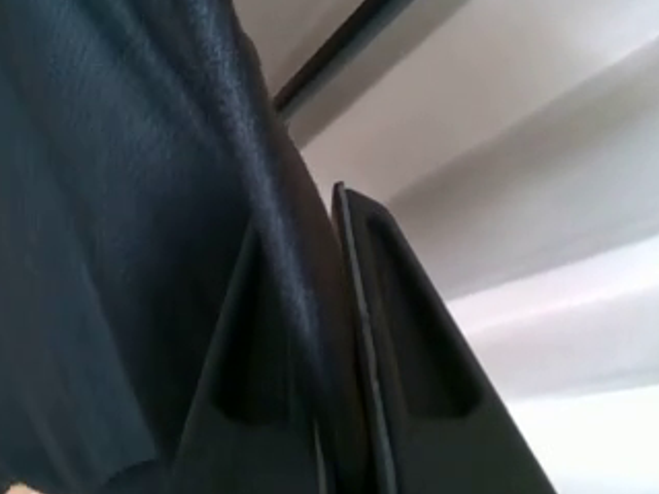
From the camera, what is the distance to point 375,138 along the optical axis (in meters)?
0.702

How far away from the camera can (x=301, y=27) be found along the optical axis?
67.2 cm

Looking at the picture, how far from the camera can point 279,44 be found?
2.365 ft

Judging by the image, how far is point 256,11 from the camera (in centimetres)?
73.3
